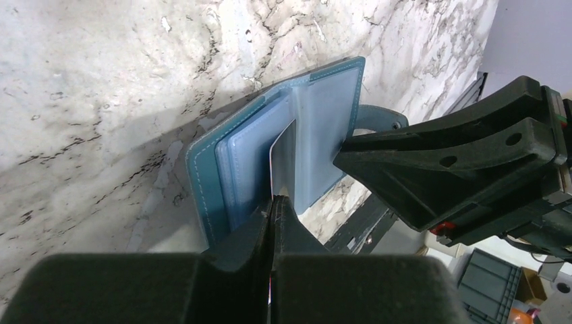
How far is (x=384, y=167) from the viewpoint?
20.2 centimetres

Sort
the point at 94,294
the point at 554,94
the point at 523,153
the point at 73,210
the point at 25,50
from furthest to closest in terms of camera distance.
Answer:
the point at 554,94, the point at 523,153, the point at 73,210, the point at 25,50, the point at 94,294

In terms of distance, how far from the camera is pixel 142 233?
0.129 m

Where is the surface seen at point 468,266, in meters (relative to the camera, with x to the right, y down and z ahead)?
(1.501, 0.845, 2.419)

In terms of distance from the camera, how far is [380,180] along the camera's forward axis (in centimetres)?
21.1

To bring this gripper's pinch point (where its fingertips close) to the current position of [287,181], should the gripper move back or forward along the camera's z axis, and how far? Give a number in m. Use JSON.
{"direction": "forward", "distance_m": 0.027}

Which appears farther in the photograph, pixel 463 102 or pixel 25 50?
pixel 463 102

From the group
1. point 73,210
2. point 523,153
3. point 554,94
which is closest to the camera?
point 73,210

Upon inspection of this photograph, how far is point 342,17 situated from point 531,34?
570 millimetres

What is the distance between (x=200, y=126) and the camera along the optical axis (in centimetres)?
13.3

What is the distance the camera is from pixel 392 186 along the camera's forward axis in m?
0.210

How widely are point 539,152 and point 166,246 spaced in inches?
7.14

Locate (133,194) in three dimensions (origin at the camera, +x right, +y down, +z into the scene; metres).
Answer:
(-0.064, 0.012, 0.119)

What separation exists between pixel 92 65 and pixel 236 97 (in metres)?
0.062

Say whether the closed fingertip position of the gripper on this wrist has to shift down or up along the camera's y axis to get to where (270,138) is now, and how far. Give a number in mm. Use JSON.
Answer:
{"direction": "up", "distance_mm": 32}

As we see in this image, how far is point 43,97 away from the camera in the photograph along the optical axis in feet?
0.285

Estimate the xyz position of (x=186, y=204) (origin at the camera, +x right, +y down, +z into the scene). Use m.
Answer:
(-0.050, 0.019, 0.142)

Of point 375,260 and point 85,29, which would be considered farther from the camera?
point 85,29

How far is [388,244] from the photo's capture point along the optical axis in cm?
49.7

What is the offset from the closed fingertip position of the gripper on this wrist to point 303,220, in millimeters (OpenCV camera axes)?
(19, 26, 90)

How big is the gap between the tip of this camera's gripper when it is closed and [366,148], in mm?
101

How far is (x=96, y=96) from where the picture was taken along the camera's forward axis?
0.318ft

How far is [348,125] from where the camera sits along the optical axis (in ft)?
0.729

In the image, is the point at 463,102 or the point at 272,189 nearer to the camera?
the point at 272,189

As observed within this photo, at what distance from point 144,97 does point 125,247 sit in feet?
0.212

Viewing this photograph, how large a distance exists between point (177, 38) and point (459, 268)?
289.8cm

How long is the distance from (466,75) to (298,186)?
1.599ft
